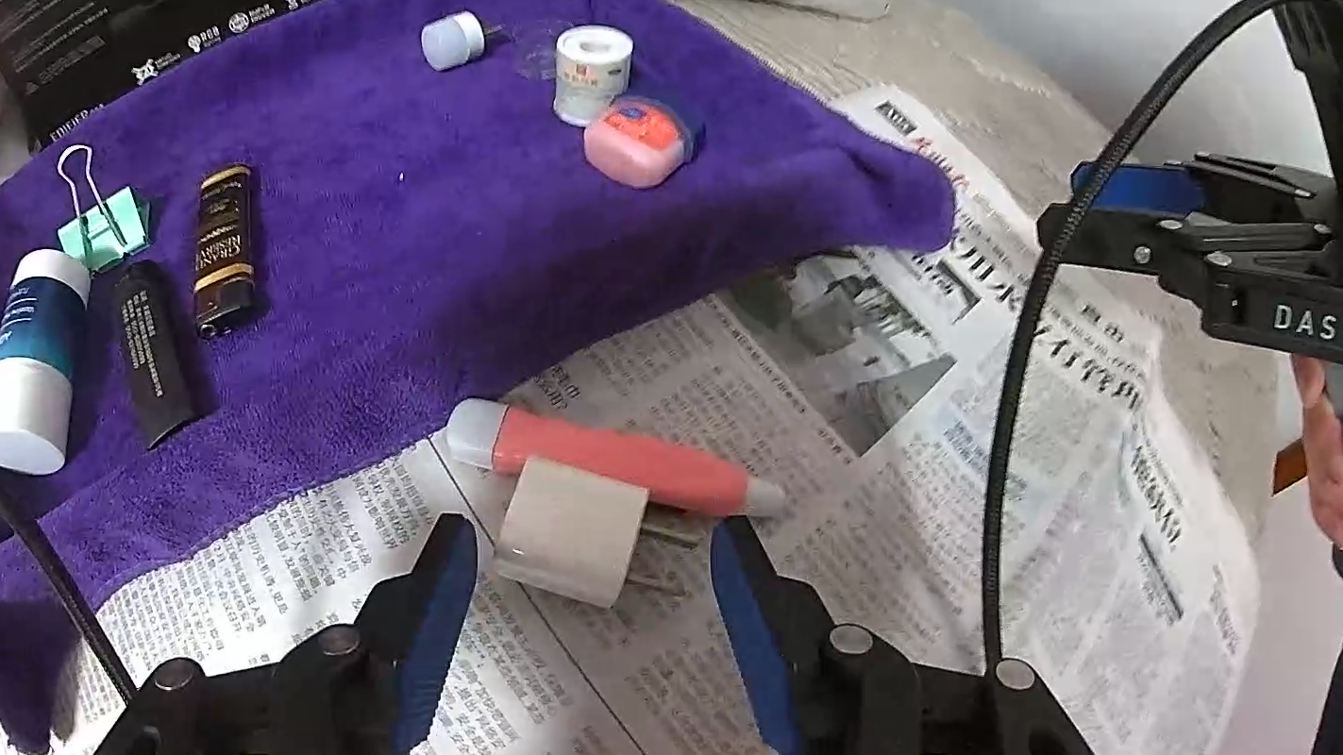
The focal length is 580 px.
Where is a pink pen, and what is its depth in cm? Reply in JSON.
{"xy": [612, 457], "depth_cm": 14.0}
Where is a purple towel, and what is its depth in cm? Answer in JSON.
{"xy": [414, 215], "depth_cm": 18.4}
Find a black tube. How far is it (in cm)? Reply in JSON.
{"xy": [151, 353], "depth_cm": 14.3}
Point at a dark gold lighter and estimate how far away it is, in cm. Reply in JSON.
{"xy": [226, 248], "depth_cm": 16.3}
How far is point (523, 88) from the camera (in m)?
0.22
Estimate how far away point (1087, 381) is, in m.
0.17
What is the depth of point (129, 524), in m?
0.11
